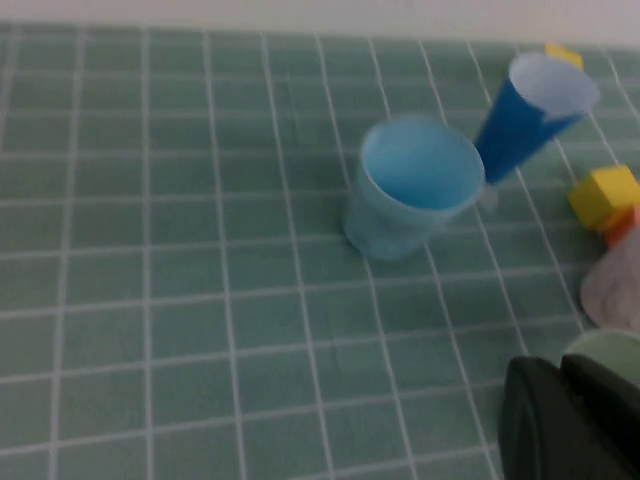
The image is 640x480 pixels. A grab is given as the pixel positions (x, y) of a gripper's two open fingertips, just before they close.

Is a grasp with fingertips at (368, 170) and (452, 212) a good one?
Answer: No

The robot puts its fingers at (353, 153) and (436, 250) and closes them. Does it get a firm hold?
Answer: Yes

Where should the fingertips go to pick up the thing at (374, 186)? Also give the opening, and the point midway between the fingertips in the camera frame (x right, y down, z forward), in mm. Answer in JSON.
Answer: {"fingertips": [[347, 161], [473, 221]], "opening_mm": 90, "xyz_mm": [57, -36, 395]}

